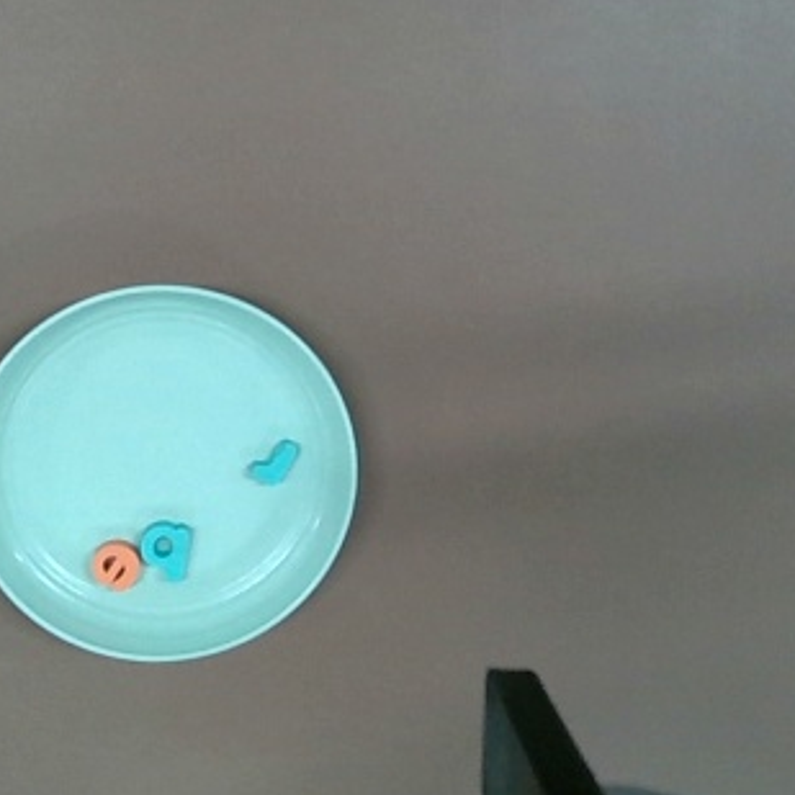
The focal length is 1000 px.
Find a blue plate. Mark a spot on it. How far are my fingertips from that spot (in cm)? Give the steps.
Where the fingertips would meet: at (200, 690), depth ≈ 16.4 cm
Blue plate: at (165, 420), depth ≈ 52.2 cm
Forward = object depth - fingertip depth = 52.2 - 16.4 = 35.8 cm
Right of the fingertips ≈ -4.2 cm
Down from the fingertips ≈ -1.2 cm
Distance = √(forward² + right² + down²) = √(35.8² + (-4.2)² + (-1.2)²) = 36.1 cm
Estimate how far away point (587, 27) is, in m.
0.51
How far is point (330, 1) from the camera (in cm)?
49.5
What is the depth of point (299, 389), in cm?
52.2
